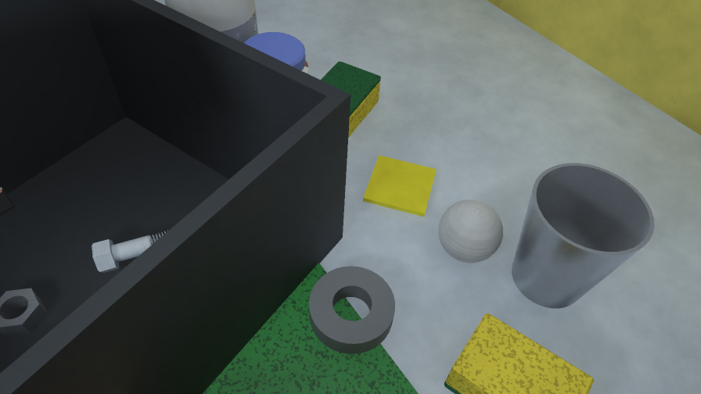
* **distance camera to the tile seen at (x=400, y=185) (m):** 0.526
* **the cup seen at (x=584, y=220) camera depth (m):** 0.447
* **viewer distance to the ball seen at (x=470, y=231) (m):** 0.436
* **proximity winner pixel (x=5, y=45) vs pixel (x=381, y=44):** pixel (x=5, y=45)
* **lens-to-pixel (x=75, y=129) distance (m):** 0.529
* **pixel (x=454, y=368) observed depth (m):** 0.373
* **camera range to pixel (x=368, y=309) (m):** 0.441
